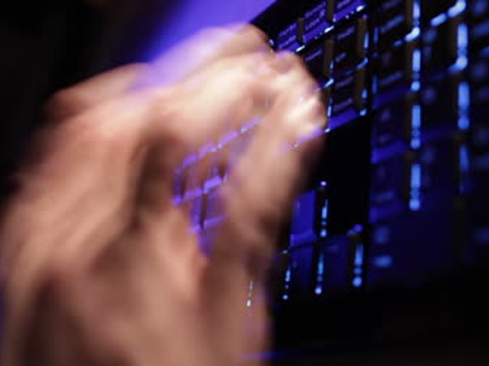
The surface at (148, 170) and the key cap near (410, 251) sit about 7 inches from each other.
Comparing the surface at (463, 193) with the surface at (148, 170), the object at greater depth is the surface at (148, 170).
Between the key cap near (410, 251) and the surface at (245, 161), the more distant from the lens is the surface at (245, 161).
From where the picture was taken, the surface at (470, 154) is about 11 inches away.
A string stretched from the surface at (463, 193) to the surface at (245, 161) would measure 5 inches.
